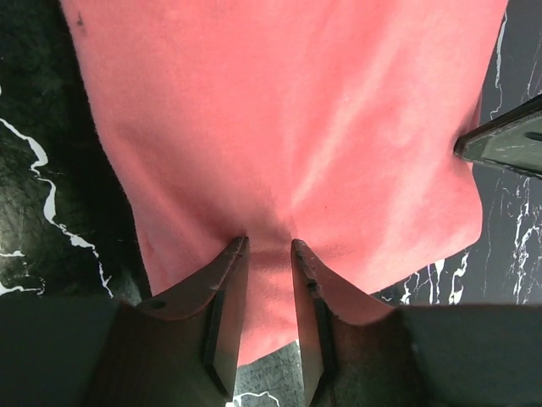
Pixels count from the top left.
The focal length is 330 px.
How close are the fingertips to the pink cloth near (272, 120), distance-wise? Reply in plain English. Right now, the pink cloth near (272, 120) is 2.3 inches from the gripper tips.
